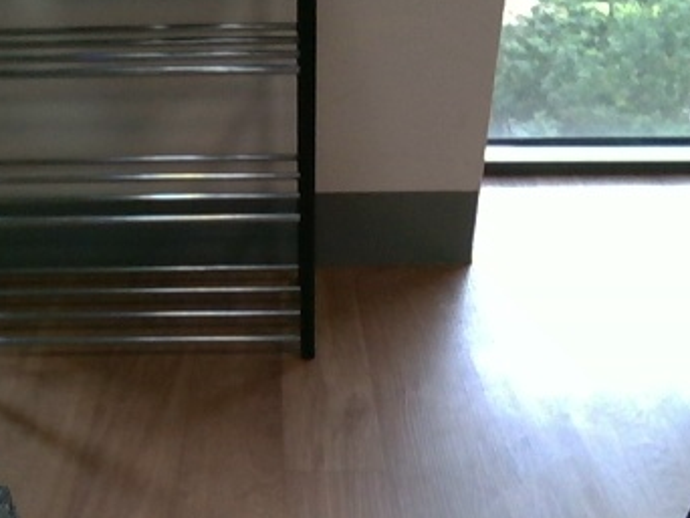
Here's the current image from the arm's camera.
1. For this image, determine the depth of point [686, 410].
98.5 cm
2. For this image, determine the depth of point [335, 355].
106.4 cm
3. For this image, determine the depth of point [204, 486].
83.6 cm
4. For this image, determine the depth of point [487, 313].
117.7 cm
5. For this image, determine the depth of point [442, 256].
130.5 cm
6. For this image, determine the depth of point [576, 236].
140.8 cm
